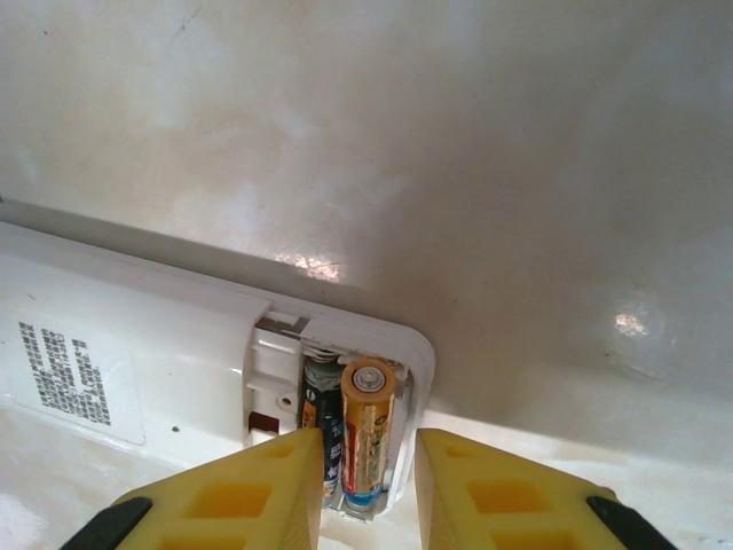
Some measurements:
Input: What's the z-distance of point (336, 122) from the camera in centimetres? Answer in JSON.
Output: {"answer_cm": 8.2}
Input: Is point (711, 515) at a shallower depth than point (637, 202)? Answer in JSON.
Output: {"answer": false}
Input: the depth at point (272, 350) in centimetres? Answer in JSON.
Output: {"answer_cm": 9.0}
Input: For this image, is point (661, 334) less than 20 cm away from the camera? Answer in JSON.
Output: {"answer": true}
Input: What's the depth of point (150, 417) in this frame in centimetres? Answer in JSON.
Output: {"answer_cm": 10.3}
